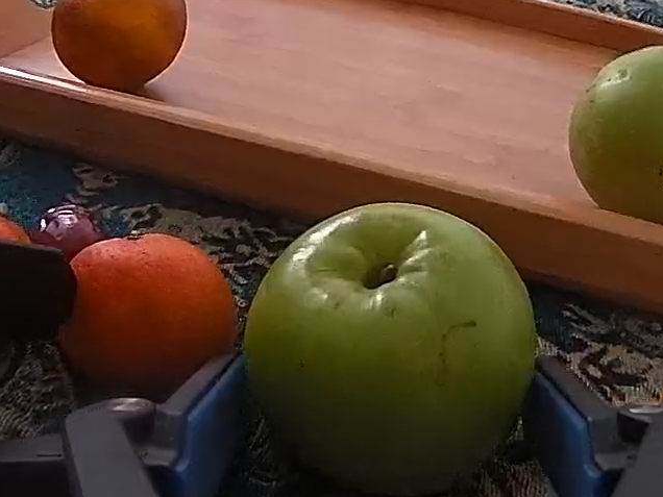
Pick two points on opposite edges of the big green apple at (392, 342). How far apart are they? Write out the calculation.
Actual span ≈ 4.8 cm
Edges: (326, 475), (456, 216)
Span in pixels = sqrt((456 - 326)^2 + (475 - 216)^2) = 290 px
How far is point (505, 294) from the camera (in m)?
0.120
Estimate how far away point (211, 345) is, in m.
0.143
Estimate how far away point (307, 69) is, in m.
0.332
